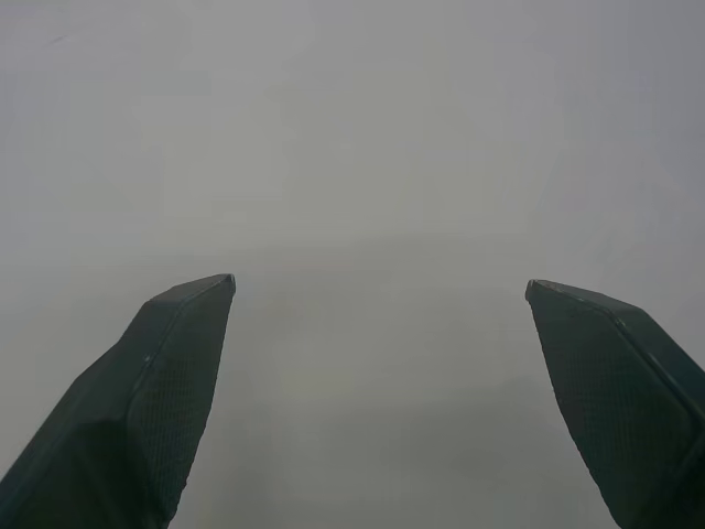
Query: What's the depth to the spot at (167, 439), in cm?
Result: It's about 6.6 cm away.
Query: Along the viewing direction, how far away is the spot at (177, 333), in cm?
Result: It's about 6.9 cm away.
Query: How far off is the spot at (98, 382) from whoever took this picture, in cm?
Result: I'd estimate 6.0 cm.
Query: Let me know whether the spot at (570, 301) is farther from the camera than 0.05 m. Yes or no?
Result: yes
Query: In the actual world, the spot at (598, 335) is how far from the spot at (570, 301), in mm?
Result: About 12 mm.
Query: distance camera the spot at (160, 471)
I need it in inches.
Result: The depth is 2.5 in.
